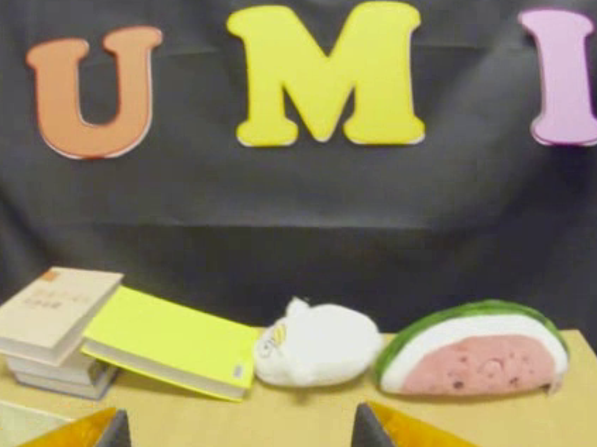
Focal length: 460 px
more distant of the point at (353, 147) / the point at (10, 405) ... point at (353, 147)
proximity winner the point at (55, 140) vs the point at (282, 365) ... point at (282, 365)
the point at (400, 164) to the point at (353, 147) straight line (cm) ... 9.4
the point at (400, 164) observed depth (cm) ... 83.1
closest between the point at (507, 333) and the point at (556, 140) ... point at (507, 333)
